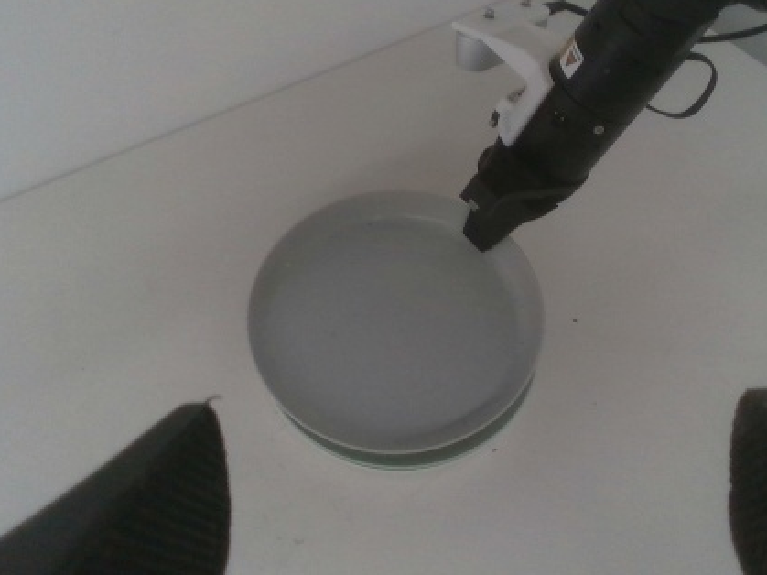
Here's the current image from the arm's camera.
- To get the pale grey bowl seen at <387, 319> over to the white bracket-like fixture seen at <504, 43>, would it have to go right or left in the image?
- right
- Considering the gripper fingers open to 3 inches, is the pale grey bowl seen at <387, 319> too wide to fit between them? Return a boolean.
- true
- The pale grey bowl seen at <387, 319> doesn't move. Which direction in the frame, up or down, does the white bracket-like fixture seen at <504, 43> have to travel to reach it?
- down
